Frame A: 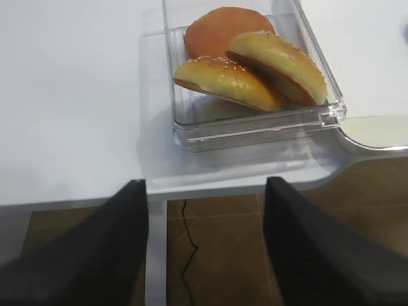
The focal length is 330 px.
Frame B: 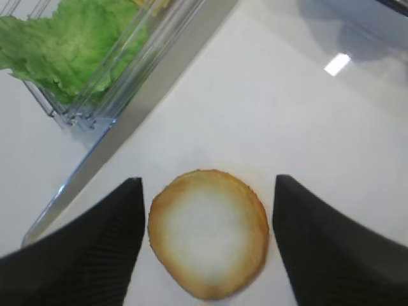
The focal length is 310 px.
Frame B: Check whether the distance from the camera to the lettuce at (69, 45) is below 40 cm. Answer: yep
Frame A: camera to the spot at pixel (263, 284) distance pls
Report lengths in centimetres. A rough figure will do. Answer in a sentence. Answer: The camera depth at the spot at pixel (263, 284) is 104 cm.
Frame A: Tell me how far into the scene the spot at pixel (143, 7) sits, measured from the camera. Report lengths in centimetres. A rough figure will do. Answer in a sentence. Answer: The photo places the spot at pixel (143, 7) at a depth of 42 cm.
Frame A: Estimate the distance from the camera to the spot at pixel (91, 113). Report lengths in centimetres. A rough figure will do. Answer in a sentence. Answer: The distance between the lens and the spot at pixel (91, 113) is 33 cm.
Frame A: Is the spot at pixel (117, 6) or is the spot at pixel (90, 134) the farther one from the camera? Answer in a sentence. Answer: Comparing the spot at pixel (117, 6) with the spot at pixel (90, 134), the object at greater depth is the spot at pixel (117, 6).
